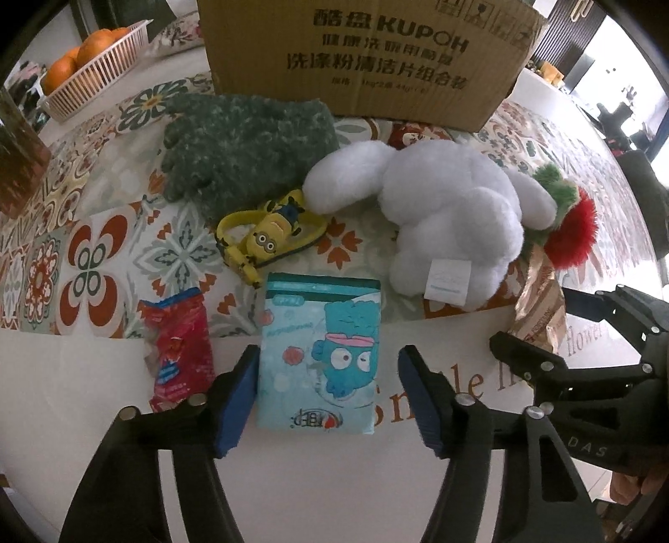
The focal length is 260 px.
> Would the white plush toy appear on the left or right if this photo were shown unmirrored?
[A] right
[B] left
A
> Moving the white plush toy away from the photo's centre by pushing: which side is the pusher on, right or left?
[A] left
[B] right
A
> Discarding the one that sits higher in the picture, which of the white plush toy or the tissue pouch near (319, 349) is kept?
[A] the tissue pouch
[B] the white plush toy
A
